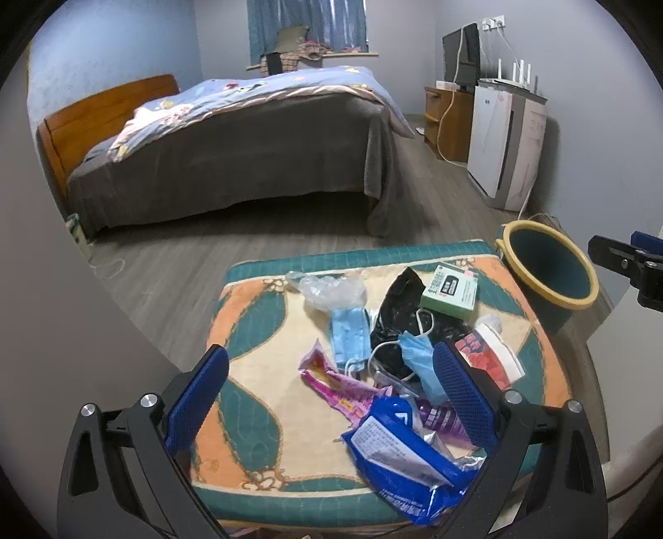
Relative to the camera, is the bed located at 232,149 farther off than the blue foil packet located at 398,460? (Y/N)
Y
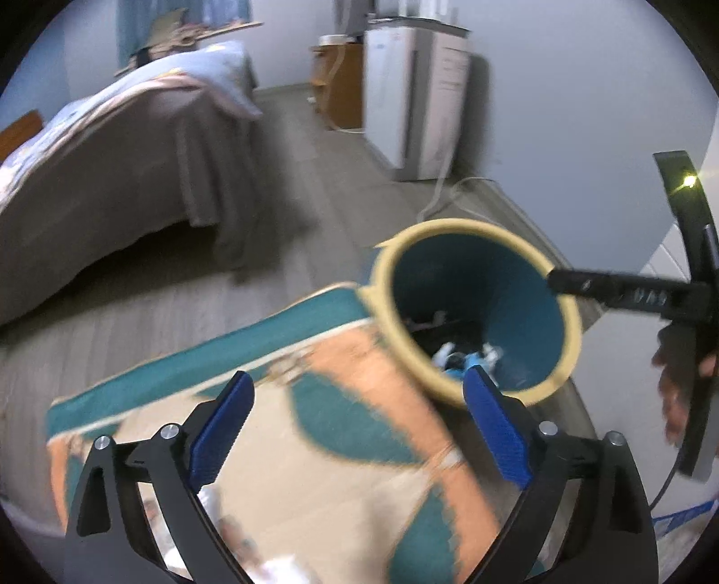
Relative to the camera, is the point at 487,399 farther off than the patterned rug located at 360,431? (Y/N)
N
